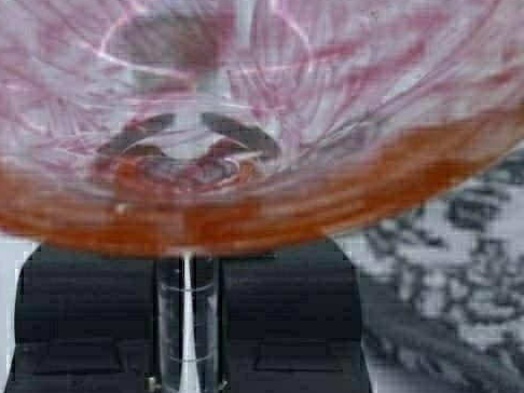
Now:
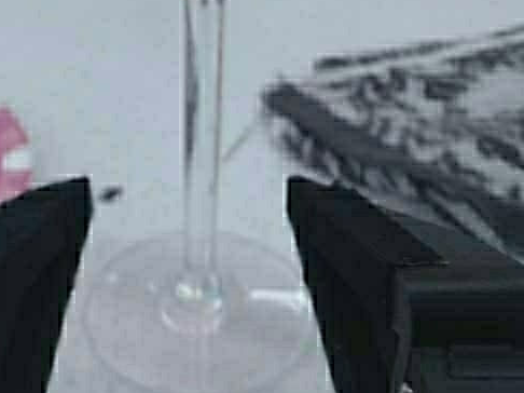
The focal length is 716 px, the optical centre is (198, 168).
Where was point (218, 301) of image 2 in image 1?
out of view
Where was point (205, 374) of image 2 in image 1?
out of view
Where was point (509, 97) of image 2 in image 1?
out of view
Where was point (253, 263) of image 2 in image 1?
out of view
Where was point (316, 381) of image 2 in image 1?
out of view
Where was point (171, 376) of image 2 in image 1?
out of view
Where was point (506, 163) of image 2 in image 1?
out of view
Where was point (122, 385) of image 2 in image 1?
out of view
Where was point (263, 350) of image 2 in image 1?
out of view
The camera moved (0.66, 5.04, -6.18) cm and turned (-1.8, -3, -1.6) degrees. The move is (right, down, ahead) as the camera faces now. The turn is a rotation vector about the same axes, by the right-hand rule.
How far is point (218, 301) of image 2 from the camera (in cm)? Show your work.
In image 1: out of view, so can't triangulate
Depth: about 20.2 cm
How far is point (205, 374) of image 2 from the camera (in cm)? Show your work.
In image 1: out of view, so can't triangulate
Depth: about 18.2 cm
